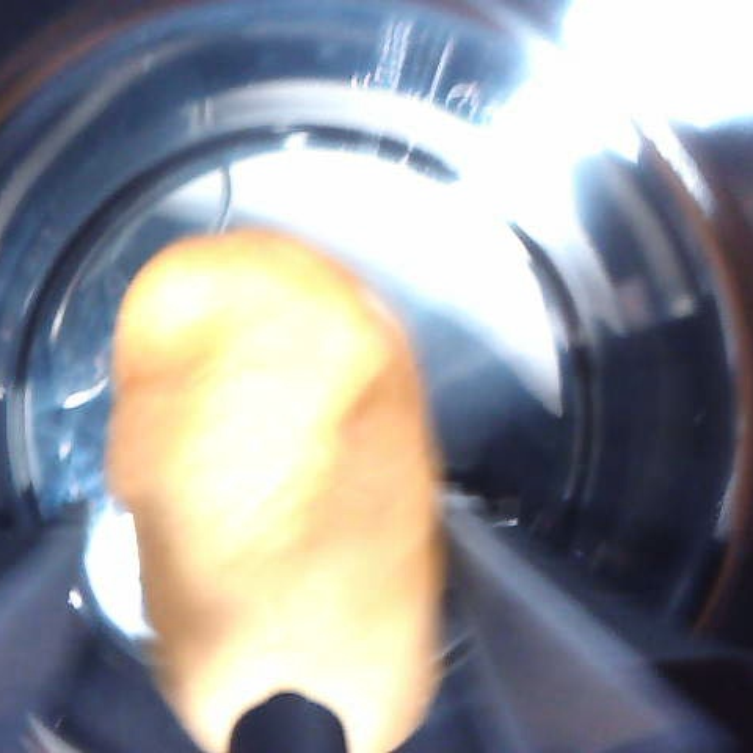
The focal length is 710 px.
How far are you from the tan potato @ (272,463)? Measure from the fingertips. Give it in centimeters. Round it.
Roughly 4 centimeters.
